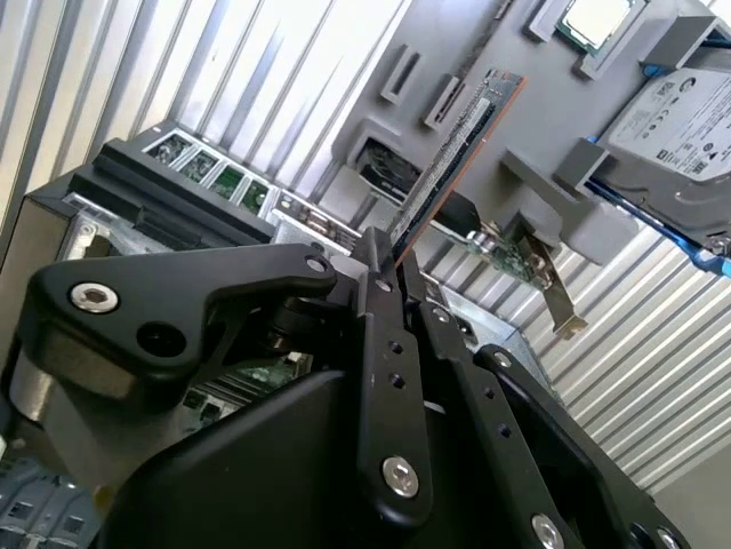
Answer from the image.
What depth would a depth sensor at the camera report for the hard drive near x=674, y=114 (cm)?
Estimated at 28.4 centimetres.
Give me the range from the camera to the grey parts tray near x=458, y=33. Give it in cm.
30.5 centimetres.
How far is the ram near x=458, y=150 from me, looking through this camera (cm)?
About 13.1 centimetres.
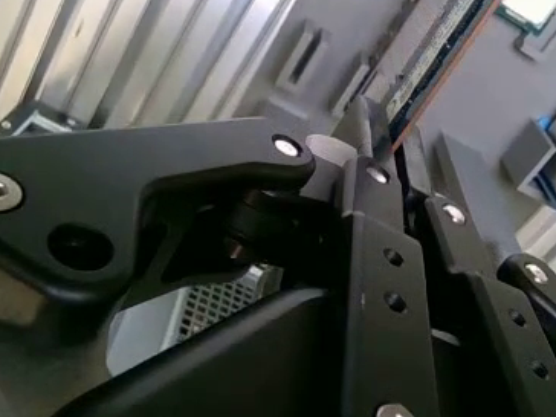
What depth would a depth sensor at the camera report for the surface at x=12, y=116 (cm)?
Estimated at 36.0 centimetres.
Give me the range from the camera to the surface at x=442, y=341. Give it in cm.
9.0 centimetres.
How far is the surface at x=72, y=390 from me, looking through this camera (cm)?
About 6.7 centimetres.
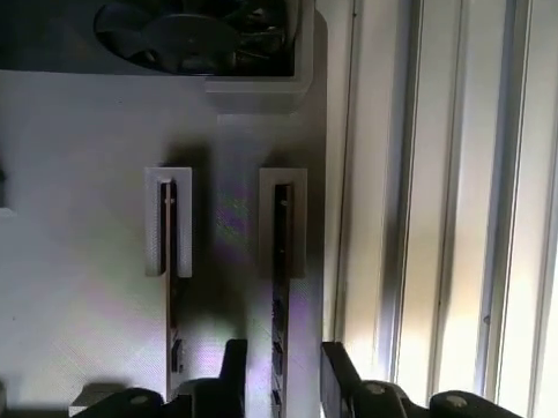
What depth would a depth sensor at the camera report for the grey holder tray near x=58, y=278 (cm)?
Estimated at 16.3 centimetres.
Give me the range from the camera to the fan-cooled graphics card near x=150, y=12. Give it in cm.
10.0 centimetres.
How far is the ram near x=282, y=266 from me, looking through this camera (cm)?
About 14.6 centimetres.
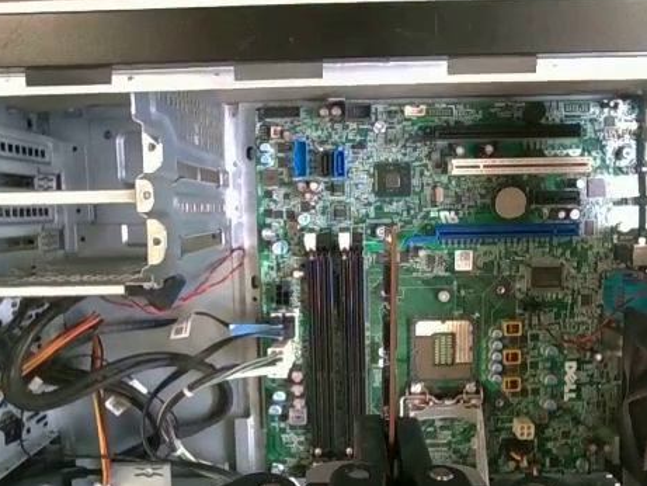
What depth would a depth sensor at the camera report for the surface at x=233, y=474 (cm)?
Estimated at 34.0 centimetres.
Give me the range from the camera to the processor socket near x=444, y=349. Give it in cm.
35.9 centimetres.
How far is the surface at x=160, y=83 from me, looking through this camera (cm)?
About 20.6 centimetres.
